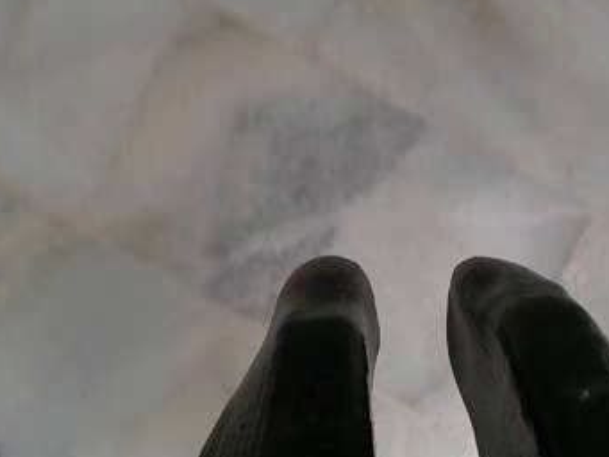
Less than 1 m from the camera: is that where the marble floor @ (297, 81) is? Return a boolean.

true

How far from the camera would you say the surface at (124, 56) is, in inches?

27.8 in, roughly.

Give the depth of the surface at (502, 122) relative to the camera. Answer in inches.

Around 26.9 in.

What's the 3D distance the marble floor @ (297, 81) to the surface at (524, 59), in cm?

About 22.1 cm, straight-line.

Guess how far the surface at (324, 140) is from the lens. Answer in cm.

Somewhere near 68.7 cm.

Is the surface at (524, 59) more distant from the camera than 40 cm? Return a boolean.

true

